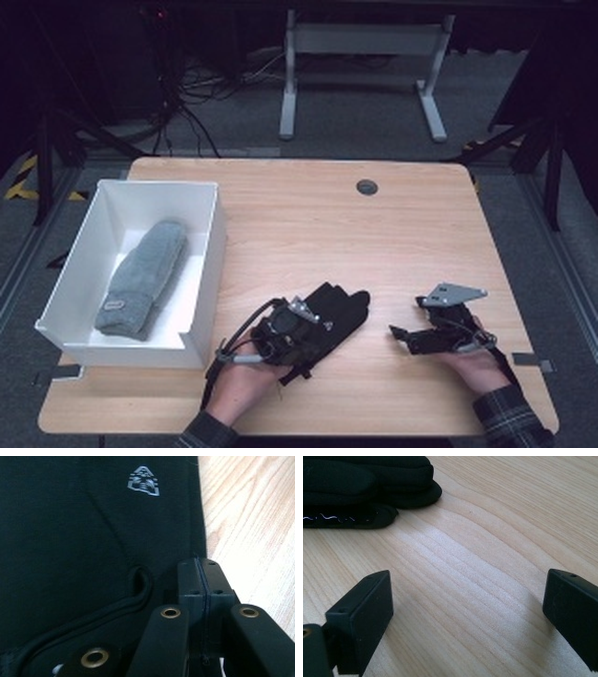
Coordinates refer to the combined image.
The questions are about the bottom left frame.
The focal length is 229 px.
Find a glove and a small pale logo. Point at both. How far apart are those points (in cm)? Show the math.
Glove: at (73, 550), depth ≈ 10.1 cm
Small pale logo: at (143, 481), depth ≈ 12.0 cm
Difference in the image plane ≈ 4.8 cm
Depth difference = 12.0 - 10.1 = 1.9 cm
Distance = √(difference in the image plane² + depth difference²) = √(4.8² + 1.9²) = 5.2 cm
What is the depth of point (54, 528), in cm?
10.1
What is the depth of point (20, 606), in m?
0.090
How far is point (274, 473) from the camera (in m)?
0.161
